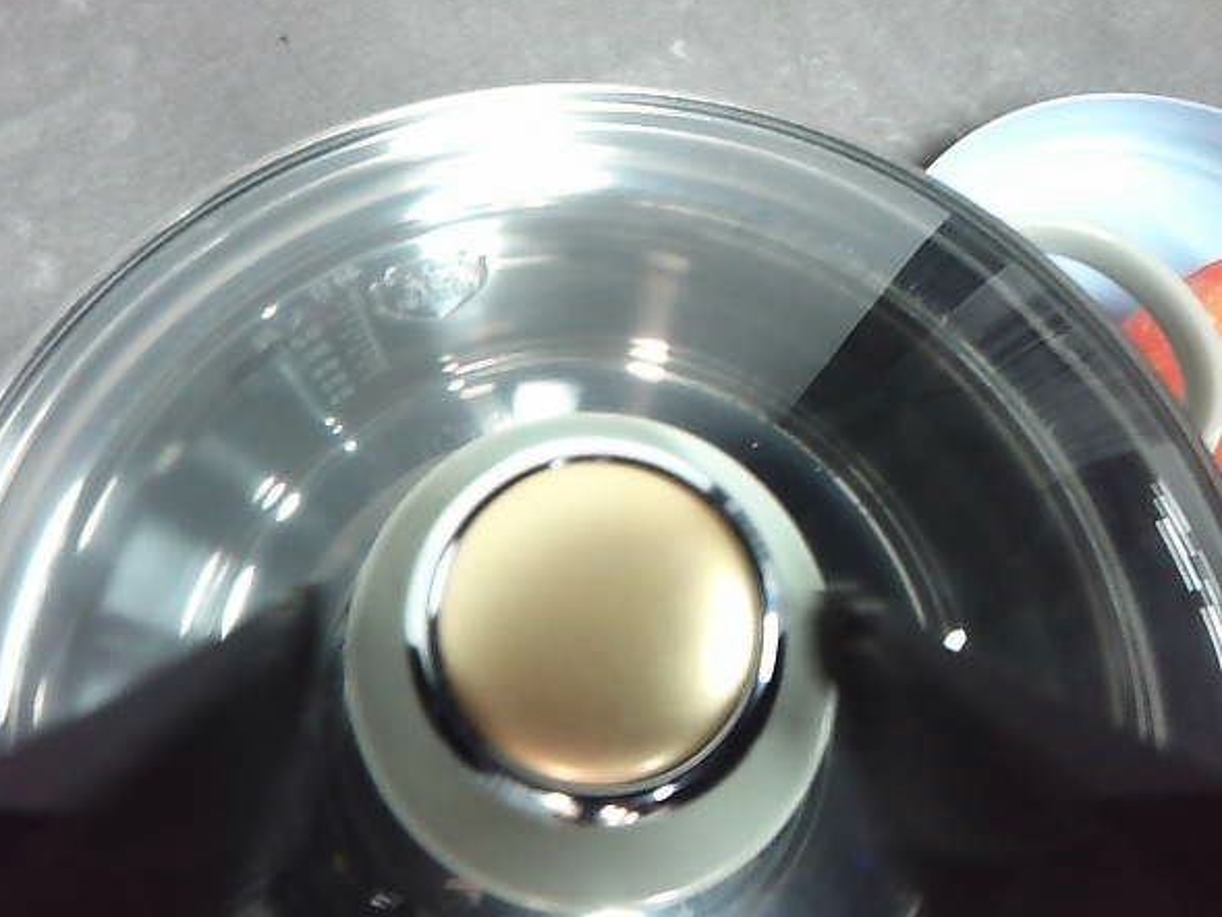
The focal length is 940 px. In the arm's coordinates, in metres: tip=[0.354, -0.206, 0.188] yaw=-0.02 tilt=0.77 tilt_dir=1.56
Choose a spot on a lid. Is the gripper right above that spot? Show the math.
Lid: at (467, 272)
Going straight down, the gripper lands at: (573, 610)
Error right in the image: about -0.025 m
Error up in the image: about 0.093 m
Image right, in the arm's axes = (cos(yaw), sin(yaw)) = (cos(-0.02), sin(-0.02)) = (1.000, -0.020)
Image up, in the arm's axes = (-sin(yaw), cos(yaw)) = (0.020, 1.000)
Move = error right * image right + error up * image up = -0.025 * (1.000, -0.020) + 0.093 * (0.020, 1.000) = (-0.023, 0.093) m
Target = tip + move = (0.354, -0.206) + (-0.023, 0.093) = (0.331, -0.113) m
Length of the move = sqrt((-0.023)^2 + 0.093^2) = 0.096 m
Lined up (within 0.02 m)? 0.096 >= 0.02, so no
